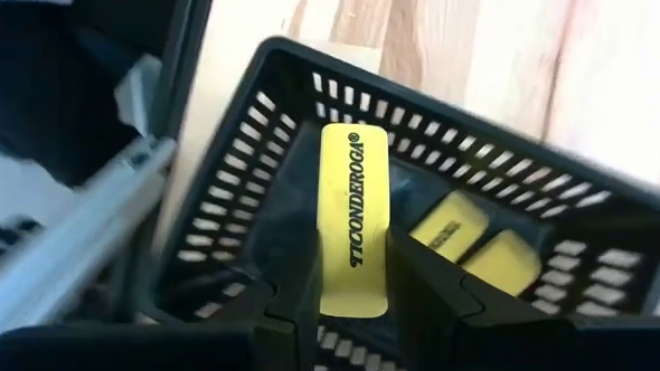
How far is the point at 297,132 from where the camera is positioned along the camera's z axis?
0.18 m

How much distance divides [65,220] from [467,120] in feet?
0.52

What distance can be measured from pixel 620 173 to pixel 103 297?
26.0 centimetres

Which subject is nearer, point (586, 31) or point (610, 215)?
point (610, 215)

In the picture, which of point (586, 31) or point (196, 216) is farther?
point (586, 31)

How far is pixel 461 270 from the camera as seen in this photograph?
80mm

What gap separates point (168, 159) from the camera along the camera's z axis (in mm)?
189

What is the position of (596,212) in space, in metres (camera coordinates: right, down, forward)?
(0.101, 0.010, 0.138)

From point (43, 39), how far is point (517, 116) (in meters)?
0.26

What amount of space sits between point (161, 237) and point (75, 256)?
0.146 ft

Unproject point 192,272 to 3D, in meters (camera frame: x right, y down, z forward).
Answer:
(-0.058, 0.037, 0.153)

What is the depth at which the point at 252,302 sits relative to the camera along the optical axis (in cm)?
6.5

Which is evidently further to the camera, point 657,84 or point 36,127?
point 36,127

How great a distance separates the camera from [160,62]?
0.642 feet

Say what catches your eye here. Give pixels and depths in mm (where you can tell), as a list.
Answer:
- yellow block [352, 200]: 106 mm
- black mesh basket [247, 133]

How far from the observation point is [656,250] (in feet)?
0.39

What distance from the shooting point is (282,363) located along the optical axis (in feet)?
0.16

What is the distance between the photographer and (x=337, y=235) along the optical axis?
0.334ft
